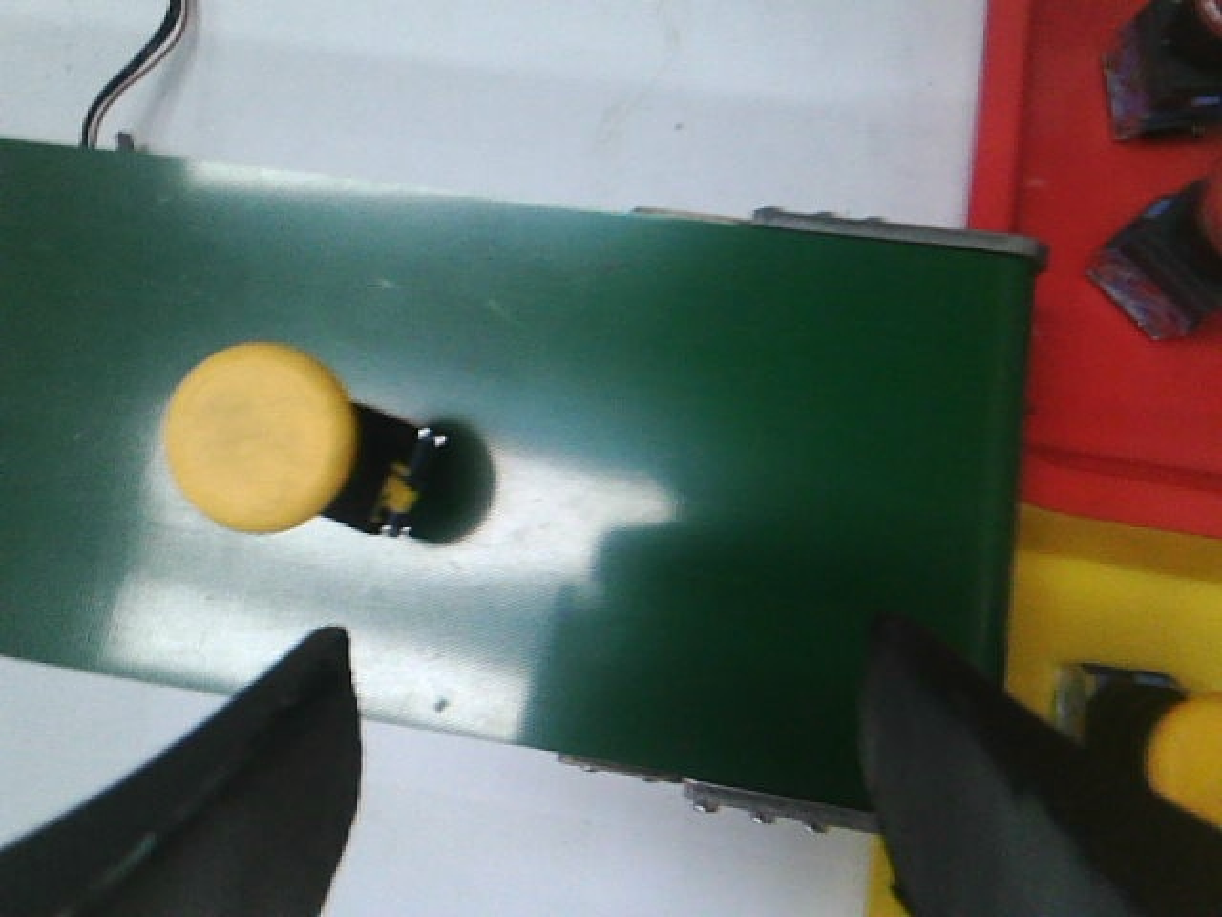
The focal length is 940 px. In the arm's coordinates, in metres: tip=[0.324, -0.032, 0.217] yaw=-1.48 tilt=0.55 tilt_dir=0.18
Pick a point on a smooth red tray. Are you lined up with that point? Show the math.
Smooth red tray: pixel (1121, 402)
Going straight down, the gripper lands at: (653, 652)
Error right in the image ≈ 0.153 m
Error up in the image ≈ 0.074 m
Image right, in the arm's axes = (cos(yaw), sin(yaw)) = (cos(-1.48), sin(-1.48)) = (0.091, -0.996)
Image up, in the arm's axes = (-sin(yaw), cos(yaw)) = (0.996, 0.091)
Move = error right · image right + error up · image up = 0.153 · (0.091, -0.996) + 0.074 · (0.996, 0.091) = (0.088, -0.146) m
Target = tip + move = (0.324, -0.032) + (0.088, -0.146) = (0.412, -0.178) m
Distance to move = √(0.088² + (-0.146)²) = 0.170 m
Lined up (within 0.02 m)? 0.170 ≥ 0.02, so no
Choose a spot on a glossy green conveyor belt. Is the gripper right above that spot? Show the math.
Glossy green conveyor belt: pixel (749, 428)
Going straight down, the gripper lands at: (653, 652)
Error right in the image ≈ 0.027 m
Error up in the image ≈ 0.057 m
Image right, in the arm's axes = (cos(yaw), sin(yaw)) = (cos(-1.48), sin(-1.48)) = (0.091, -0.996)
Image up, in the arm's axes = (-sin(yaw), cos(yaw)) = (0.996, 0.091)
Move = error right · image right + error up · image up = 0.027 · (0.091, -0.996) + 0.057 · (0.996, 0.091) = (0.059, -0.022) m
Target = tip + move = (0.324, -0.032) + (0.059, -0.022) = (0.383, -0.054) m
Distance to move = √(0.059² + (-0.022)²) = 0.063 m
Lined up (within 0.02 m)? 0.063 ≥ 0.02, so no
